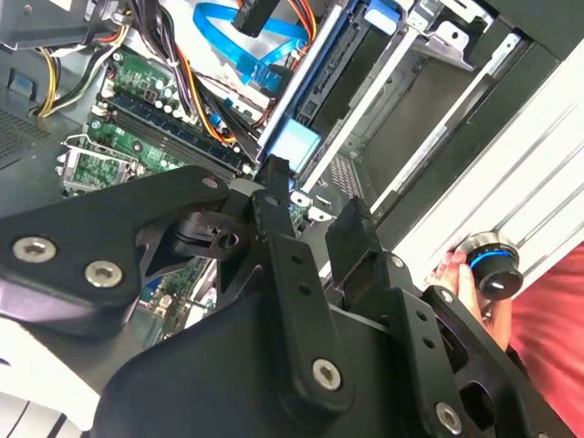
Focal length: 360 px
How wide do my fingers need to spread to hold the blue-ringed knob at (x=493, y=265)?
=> Something like 5.8cm.
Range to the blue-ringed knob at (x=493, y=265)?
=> The camera is 39.6cm from the blue-ringed knob at (x=493, y=265).
